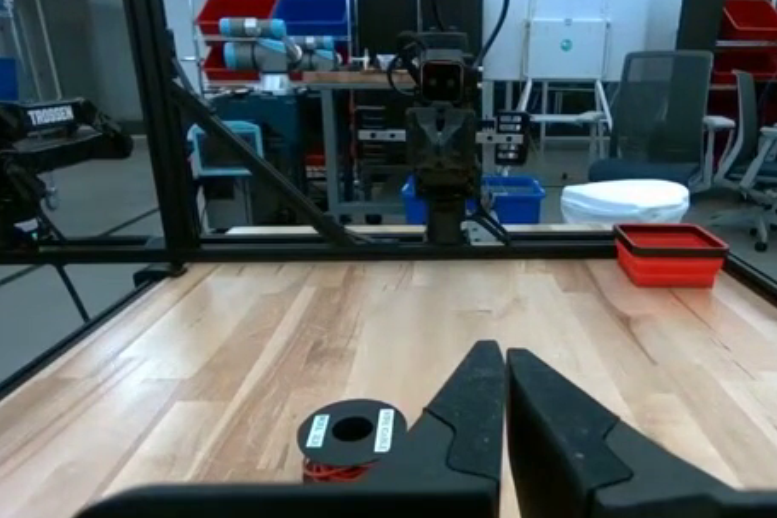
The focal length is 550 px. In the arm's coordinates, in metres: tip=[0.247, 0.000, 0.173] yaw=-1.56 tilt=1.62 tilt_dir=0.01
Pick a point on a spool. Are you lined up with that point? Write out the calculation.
Spool: at (353, 431)
Going straight down, the gripper lands: below the picture
Error right in the picture ≈ -0.076 m
Error up in the picture ≈ 0.205 m
Picture right, in the arm's axes = (cos(yaw), sin(yaw)) = (cos(-1.56), sin(-1.56)) = (0.011, -1.000)
Picture up, in the arm's axes = (-sin(yaw), cos(yaw)) = (1.000, 0.011)
Move = error right × picture right + error up × picture up = -0.076 × (0.011, -1.000) + 0.205 × (1.000, 0.011) = (0.204, 0.078) m
New position = tip + move = (0.247, 0.000) + (0.204, 0.078) = (0.451, 0.078) m
Length of the move = √(0.204² + 0.078²) = 0.218 m
Lined up (within 0.02 m)? 0.218 ≥ 0.02, so no
